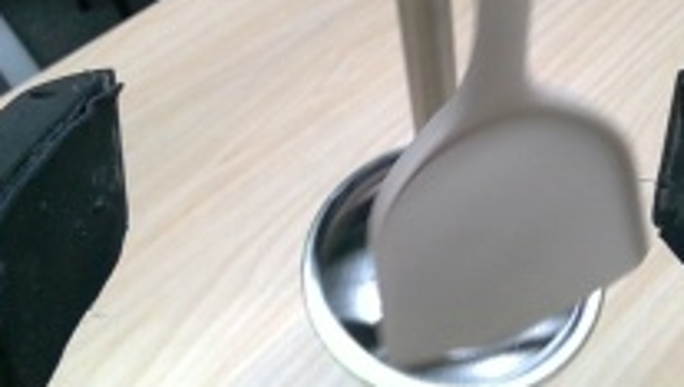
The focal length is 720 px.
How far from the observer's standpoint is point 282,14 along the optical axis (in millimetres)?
506

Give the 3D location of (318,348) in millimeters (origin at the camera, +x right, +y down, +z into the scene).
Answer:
(-11, 73, 352)

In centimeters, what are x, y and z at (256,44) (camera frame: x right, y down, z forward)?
(-6.0, -10.4, 49.3)

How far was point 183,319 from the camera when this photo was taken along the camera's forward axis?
37.4 cm

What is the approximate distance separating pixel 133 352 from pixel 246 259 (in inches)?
2.81

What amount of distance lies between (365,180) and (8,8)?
1657mm

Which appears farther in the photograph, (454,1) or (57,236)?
(454,1)

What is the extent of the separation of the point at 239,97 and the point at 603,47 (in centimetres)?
23.1

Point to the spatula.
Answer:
[507,213]

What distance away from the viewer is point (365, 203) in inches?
15.48

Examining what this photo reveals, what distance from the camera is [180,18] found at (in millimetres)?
524

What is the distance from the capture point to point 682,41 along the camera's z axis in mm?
427

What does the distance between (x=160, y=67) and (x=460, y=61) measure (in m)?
0.207

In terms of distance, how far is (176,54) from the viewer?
1.640ft

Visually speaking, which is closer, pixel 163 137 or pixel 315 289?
pixel 315 289

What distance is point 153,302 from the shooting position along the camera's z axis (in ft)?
1.256

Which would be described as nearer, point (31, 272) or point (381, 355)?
point (31, 272)

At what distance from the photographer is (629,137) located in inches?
15.43
